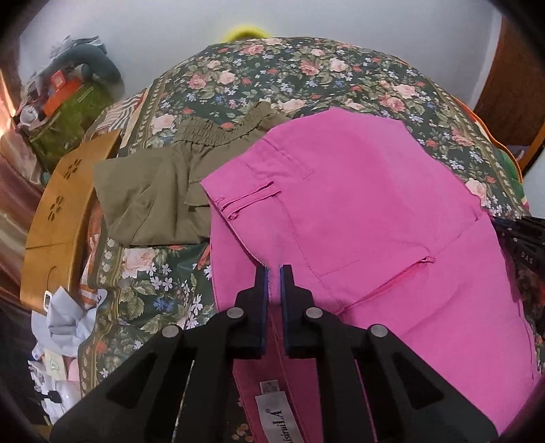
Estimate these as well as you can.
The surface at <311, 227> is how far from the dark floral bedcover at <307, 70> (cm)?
43.1cm
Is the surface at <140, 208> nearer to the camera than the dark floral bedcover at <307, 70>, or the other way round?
the surface at <140, 208>
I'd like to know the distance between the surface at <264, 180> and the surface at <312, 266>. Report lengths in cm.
8.3cm
